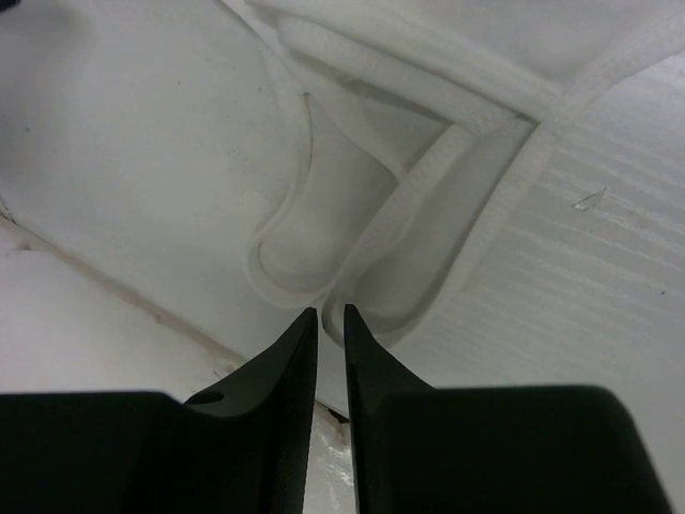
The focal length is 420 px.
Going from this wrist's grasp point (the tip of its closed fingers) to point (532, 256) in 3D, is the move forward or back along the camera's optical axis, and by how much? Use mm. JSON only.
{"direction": "back", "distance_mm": 22}

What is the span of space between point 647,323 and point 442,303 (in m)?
0.059

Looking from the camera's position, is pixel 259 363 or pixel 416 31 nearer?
pixel 259 363

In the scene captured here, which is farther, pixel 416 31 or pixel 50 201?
pixel 50 201

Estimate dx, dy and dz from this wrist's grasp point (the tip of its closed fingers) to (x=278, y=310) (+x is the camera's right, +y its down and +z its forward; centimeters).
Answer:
(-2.1, 0.0, 1.9)

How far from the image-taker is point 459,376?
0.490 ft

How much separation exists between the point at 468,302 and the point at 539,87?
0.067m

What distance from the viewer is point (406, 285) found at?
14.5 cm

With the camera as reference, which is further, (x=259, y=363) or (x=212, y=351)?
(x=212, y=351)

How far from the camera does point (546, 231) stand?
123 millimetres

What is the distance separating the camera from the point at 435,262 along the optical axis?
5.46 inches

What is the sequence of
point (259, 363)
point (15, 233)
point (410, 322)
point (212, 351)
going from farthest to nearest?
1. point (15, 233)
2. point (212, 351)
3. point (410, 322)
4. point (259, 363)

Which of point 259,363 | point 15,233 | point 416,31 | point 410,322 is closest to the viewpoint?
point 259,363

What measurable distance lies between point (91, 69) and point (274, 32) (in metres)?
0.081

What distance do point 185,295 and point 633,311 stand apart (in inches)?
6.50

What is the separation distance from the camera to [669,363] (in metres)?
0.123

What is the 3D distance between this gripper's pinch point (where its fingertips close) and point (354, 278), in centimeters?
1.6

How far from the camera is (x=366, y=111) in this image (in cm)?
13.0

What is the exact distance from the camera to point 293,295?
0.162 m

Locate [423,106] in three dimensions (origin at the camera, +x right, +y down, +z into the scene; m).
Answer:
(0.023, -0.045, 0.124)

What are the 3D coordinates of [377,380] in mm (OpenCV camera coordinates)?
(6, 24, 83)

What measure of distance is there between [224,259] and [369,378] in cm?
10.3

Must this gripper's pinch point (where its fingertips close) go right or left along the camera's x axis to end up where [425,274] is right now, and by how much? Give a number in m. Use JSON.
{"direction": "right", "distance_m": 0.032}

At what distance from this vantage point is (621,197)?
0.114 m

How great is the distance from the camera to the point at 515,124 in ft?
0.384

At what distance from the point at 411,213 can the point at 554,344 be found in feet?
0.203

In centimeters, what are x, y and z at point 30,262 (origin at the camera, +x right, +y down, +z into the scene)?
(-15.3, 0.1, 20.3)
